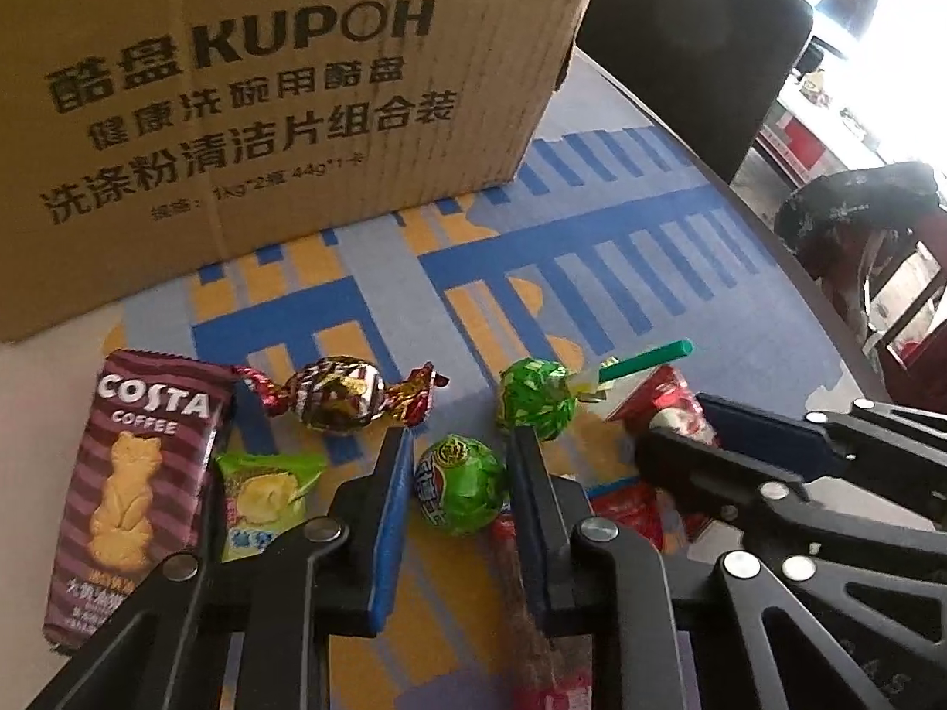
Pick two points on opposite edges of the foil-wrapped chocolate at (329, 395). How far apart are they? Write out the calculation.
Physical size ≈ 5.0 cm
Edges: (257, 395), (430, 395)
Size in the image = 430 − 257 = 173 px
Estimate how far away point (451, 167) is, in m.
0.177
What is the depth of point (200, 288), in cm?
15.3
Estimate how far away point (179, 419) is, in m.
0.112
